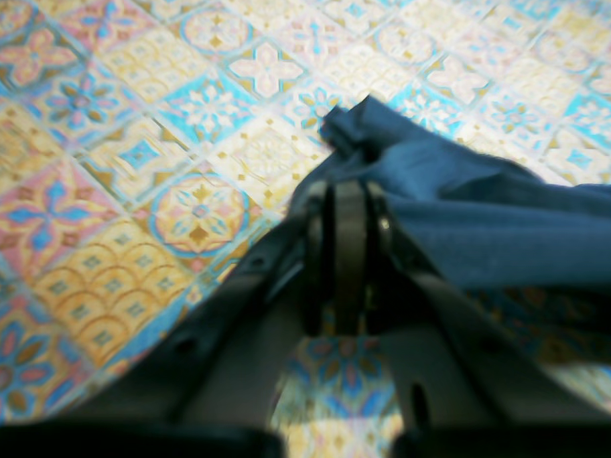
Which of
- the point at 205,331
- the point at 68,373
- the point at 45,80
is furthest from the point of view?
the point at 45,80

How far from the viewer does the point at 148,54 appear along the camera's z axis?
44.2 centimetres

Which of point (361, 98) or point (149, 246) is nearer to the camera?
point (149, 246)

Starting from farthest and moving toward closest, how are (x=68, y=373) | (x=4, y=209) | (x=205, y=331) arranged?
(x=4, y=209), (x=68, y=373), (x=205, y=331)

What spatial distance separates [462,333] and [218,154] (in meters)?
0.344

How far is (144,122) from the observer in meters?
0.391

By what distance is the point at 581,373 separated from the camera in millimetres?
284

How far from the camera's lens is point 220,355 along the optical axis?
0.206 feet

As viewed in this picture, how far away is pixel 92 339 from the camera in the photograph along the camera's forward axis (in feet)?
0.943

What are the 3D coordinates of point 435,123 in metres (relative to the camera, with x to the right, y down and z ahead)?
(0.153, -0.123, 0.411)

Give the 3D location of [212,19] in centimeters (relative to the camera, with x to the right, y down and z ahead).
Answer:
(-11.7, -26.7, 47.8)

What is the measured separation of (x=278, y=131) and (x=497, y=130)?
10.18 inches

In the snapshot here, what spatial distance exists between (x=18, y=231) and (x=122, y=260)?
9.2 cm

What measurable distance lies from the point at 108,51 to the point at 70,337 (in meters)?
0.328

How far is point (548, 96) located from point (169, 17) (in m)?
0.500

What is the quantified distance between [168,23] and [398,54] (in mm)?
291

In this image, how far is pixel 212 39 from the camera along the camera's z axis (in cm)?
46.0

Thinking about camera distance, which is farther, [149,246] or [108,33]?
[108,33]

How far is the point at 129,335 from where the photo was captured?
0.289 m

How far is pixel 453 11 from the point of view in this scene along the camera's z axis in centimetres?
51.9

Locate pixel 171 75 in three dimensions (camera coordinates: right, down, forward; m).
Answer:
(-0.149, -0.173, 0.427)

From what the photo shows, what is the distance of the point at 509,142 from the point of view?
1.332ft

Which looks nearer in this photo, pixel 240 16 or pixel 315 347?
pixel 315 347
